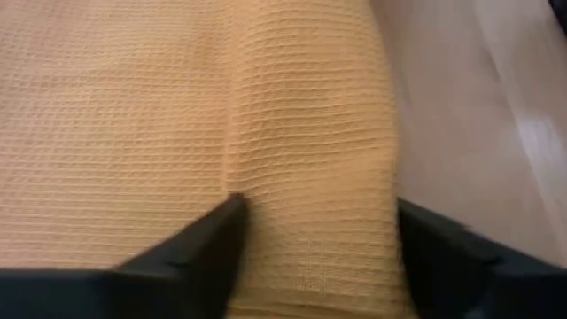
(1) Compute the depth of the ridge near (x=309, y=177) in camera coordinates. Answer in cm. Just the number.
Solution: 9.9
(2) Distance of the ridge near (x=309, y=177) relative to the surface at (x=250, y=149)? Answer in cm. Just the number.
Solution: 2.4
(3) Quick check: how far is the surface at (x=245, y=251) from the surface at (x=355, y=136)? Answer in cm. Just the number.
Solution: 5.5
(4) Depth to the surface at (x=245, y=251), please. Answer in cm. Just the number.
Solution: 9.9
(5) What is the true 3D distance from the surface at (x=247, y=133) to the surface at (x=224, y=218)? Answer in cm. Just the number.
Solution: 3.4
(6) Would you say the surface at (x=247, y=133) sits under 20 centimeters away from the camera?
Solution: Yes
